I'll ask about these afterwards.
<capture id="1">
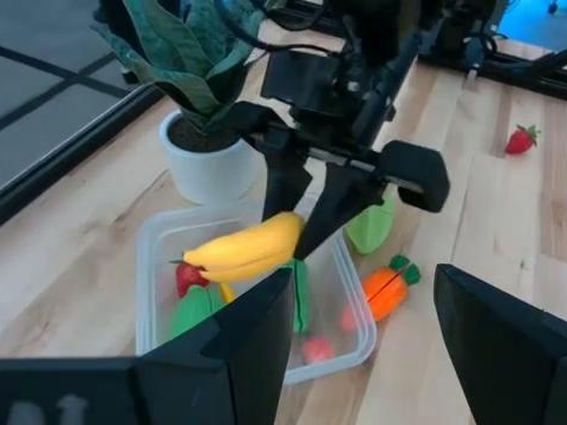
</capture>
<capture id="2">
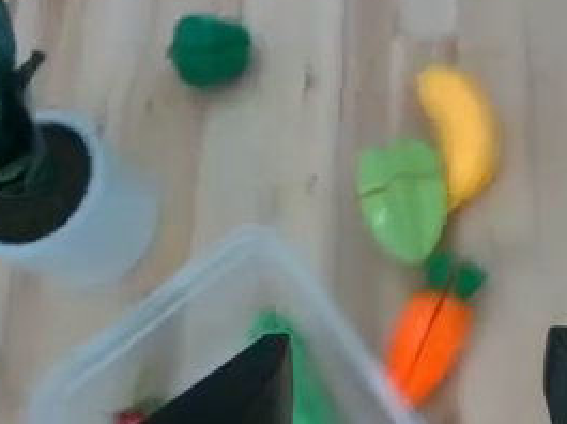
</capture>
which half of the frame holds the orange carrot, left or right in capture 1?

right

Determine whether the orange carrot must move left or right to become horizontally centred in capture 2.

left

